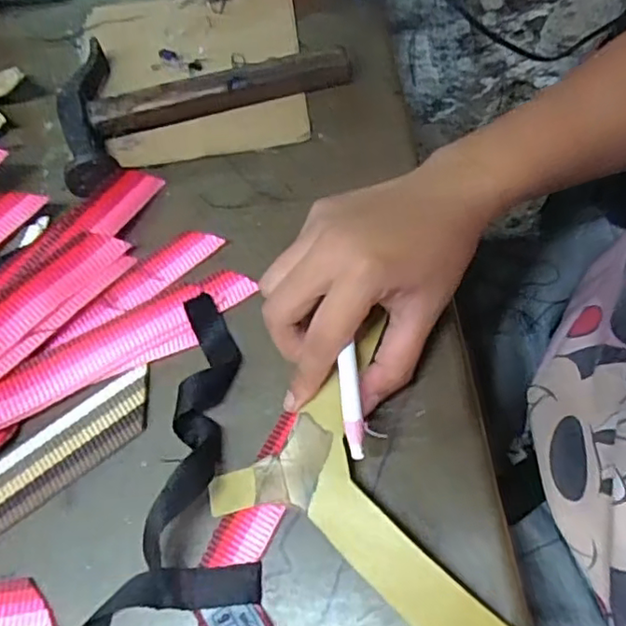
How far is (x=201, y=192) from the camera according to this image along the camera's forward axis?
37.8cm

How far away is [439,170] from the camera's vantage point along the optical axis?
308mm

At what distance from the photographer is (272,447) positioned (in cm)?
30.5

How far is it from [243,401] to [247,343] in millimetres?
31

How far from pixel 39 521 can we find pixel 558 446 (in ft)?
0.951

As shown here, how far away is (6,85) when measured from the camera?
1.365 feet

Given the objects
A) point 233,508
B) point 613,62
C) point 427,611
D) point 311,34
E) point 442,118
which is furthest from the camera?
point 442,118

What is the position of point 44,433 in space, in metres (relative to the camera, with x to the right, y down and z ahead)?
(-0.135, 0.059, 0.325)

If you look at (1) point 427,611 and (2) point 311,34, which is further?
(2) point 311,34

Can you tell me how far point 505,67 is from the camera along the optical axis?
53.0 cm

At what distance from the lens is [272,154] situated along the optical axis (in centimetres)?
38.5

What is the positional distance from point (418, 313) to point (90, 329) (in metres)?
0.179

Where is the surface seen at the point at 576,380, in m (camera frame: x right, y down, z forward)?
(0.164, 0.041, 0.378)

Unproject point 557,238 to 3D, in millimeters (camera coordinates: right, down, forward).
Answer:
(200, -62, 485)

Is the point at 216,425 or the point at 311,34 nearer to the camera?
the point at 216,425

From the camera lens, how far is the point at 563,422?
0.379m

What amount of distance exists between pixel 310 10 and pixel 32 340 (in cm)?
29.8

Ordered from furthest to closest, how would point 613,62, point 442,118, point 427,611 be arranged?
point 442,118 → point 613,62 → point 427,611

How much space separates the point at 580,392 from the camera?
1.228ft

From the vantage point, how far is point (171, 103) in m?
0.386

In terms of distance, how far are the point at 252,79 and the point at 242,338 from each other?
17.2 cm

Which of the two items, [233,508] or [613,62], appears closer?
[233,508]

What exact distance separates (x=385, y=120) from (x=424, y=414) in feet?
0.627
